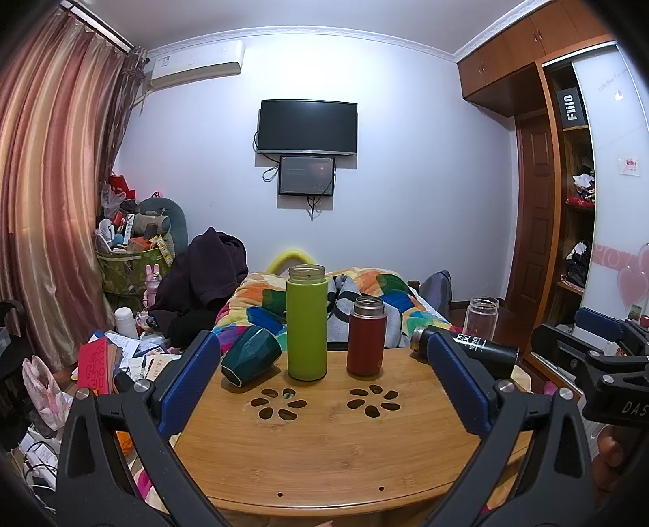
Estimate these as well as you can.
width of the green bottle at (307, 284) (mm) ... 58
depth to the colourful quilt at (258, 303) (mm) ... 871
